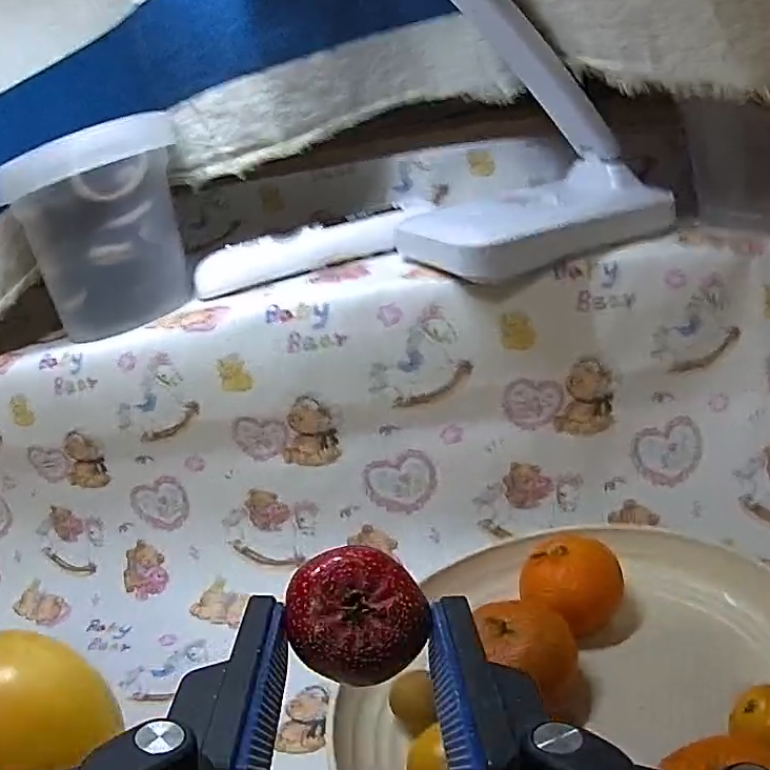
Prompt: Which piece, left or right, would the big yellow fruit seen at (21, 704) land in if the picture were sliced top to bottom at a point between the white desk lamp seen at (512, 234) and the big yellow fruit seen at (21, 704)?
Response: left

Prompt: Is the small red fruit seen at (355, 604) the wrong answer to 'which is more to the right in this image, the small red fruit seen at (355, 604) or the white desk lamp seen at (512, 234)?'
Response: yes

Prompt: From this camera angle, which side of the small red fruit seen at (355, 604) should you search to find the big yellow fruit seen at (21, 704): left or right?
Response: left

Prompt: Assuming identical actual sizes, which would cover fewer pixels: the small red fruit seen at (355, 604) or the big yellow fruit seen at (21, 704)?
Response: the big yellow fruit

